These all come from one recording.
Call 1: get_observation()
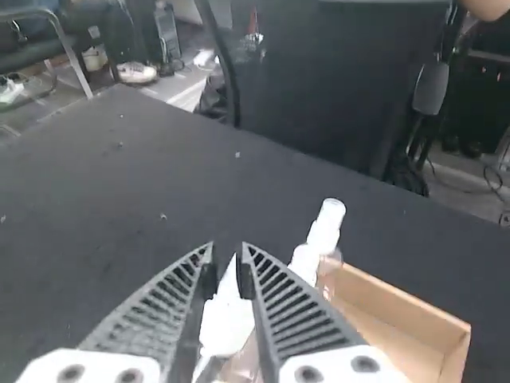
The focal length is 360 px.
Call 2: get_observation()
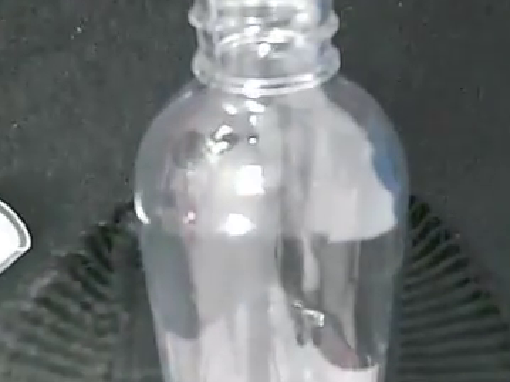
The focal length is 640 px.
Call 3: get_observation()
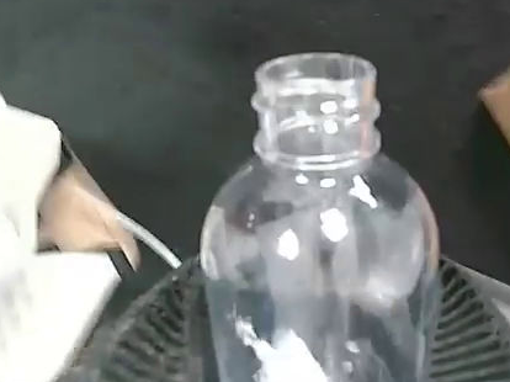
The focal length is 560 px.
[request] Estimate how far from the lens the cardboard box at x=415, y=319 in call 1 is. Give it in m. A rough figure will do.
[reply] 0.3
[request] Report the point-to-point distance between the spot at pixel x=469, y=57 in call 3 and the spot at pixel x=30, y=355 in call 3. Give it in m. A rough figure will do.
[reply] 0.2
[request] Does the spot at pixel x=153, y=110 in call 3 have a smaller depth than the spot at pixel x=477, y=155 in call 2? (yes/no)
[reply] no
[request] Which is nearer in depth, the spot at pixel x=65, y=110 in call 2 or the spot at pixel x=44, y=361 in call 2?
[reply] spot at pixel x=44, y=361 in call 2
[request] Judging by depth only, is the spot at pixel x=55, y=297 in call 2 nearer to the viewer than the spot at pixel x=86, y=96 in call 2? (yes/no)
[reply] yes
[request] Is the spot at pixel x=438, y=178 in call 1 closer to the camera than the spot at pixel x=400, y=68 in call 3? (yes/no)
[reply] no
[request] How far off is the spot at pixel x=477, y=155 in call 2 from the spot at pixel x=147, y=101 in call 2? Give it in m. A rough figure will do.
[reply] 0.1
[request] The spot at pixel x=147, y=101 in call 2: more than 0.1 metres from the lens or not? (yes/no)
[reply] yes
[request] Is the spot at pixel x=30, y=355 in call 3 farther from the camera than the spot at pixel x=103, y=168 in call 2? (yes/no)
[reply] yes
